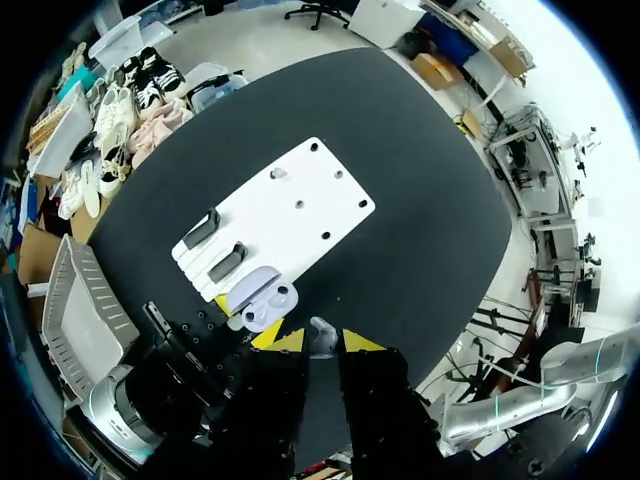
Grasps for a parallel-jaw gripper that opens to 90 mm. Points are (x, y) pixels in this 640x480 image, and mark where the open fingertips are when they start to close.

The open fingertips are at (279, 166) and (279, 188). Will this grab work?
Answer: Yes

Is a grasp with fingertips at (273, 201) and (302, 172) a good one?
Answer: No

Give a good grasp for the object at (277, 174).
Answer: [[259, 177], [299, 178]]

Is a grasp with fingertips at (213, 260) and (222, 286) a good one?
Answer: Yes

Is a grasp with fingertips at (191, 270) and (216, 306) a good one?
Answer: No

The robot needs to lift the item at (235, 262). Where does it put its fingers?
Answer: [[221, 252], [240, 274]]

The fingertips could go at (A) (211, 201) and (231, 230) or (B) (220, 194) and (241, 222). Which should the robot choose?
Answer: A

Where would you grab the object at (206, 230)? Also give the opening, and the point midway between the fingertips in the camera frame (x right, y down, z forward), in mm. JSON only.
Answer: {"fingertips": [[198, 220], [214, 242]], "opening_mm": 42, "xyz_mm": [-170, -28, 268]}

